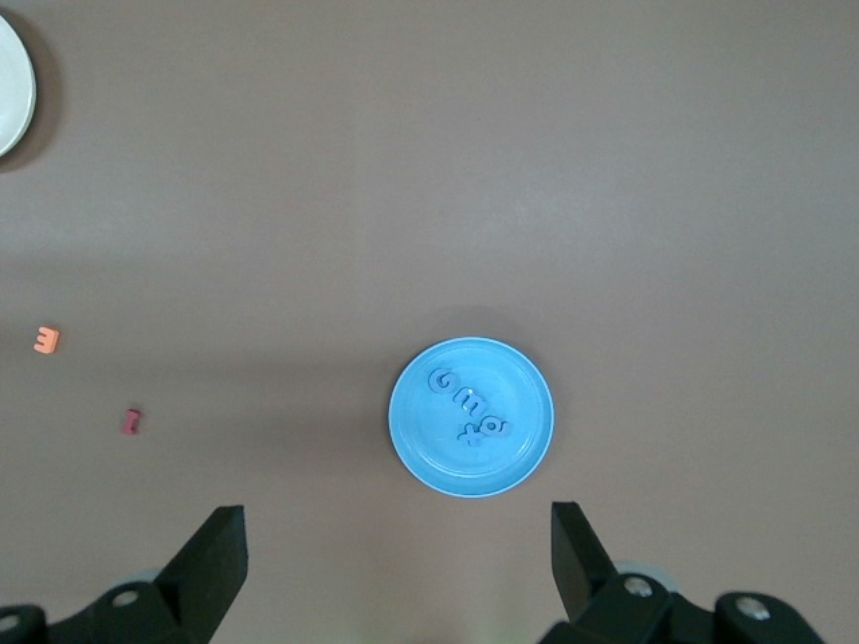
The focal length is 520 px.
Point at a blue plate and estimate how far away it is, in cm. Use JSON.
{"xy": [473, 409], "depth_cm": 64.0}
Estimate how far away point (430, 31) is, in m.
0.60
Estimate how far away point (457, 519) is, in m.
0.66
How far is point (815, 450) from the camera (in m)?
0.64
